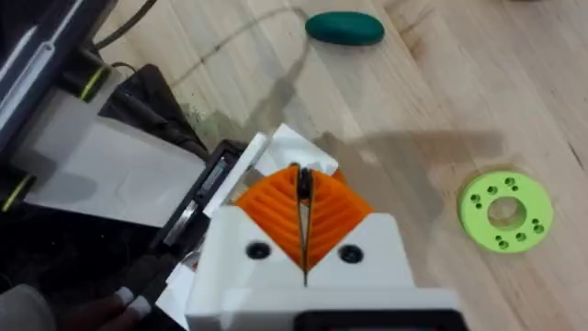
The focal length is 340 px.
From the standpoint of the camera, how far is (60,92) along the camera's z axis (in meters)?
0.153

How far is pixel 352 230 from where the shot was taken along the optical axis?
126 millimetres

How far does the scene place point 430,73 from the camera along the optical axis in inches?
15.00

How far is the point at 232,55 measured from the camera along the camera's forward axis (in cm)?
43.4

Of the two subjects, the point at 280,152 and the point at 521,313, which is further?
the point at 521,313

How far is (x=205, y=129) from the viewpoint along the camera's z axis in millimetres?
449

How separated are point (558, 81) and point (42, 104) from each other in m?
0.441

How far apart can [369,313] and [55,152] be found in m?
0.163

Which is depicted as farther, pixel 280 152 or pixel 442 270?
pixel 442 270

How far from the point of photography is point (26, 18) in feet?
0.434

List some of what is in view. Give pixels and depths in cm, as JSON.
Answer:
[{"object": "vegetable", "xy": [344, 27], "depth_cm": 37.3}]

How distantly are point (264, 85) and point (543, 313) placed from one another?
0.416 meters

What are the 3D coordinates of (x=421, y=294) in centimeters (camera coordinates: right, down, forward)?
(3.5, 3.8, 9.5)

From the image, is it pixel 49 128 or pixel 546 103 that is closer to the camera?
pixel 49 128

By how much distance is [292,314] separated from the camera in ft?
0.294

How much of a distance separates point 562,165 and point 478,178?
0.088 meters

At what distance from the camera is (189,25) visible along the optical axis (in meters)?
0.445

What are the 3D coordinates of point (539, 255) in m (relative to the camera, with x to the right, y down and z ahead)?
(0.266, 0.104, 0.369)
